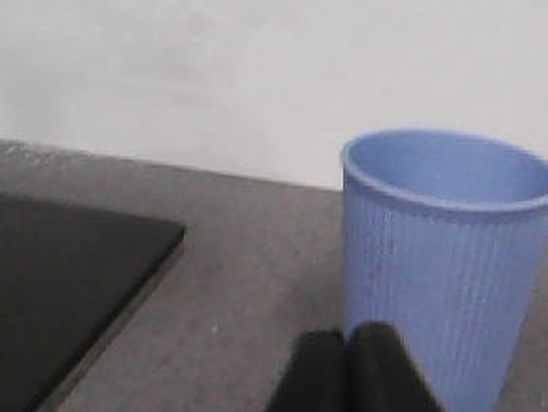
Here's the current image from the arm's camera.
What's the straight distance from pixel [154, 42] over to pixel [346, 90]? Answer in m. approx. 0.126 metres
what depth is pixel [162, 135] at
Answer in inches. approx. 24.4 inches
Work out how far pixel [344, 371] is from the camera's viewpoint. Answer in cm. approx. 9.9 centimetres
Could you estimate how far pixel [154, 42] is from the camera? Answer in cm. approx. 59.4 centimetres
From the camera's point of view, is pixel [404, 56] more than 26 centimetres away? yes
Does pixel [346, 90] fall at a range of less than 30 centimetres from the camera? no
